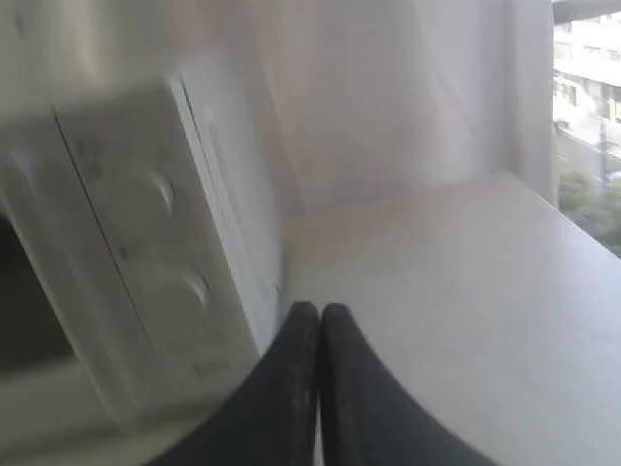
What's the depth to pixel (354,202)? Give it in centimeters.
Estimated at 67.6 centimeters.
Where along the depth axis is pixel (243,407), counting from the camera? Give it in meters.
About 0.076 meters from the camera.
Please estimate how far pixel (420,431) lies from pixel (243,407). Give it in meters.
Around 0.025 meters.
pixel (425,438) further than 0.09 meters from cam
No.
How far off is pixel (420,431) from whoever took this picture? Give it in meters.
0.071 meters from the camera.
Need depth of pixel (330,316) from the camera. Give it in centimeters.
Approximately 10.9 centimeters.
